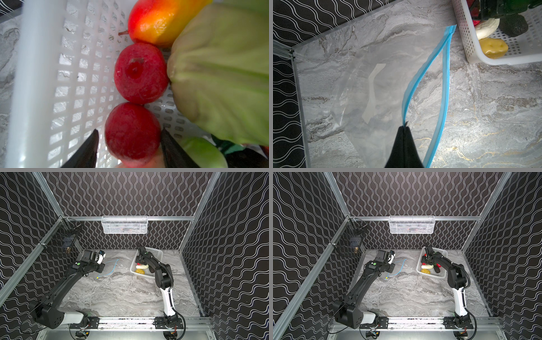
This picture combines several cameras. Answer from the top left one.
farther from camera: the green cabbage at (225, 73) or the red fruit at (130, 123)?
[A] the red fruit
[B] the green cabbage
[A]
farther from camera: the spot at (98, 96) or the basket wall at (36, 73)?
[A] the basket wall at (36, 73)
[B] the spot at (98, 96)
[B]
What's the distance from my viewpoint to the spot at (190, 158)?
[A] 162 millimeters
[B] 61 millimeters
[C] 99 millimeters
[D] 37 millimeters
[B]
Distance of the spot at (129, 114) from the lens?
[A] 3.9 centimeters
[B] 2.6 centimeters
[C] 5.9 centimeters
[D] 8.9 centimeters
[D]
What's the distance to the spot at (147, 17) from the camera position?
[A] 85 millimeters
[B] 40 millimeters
[A]
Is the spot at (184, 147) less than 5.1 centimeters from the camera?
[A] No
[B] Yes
[A]
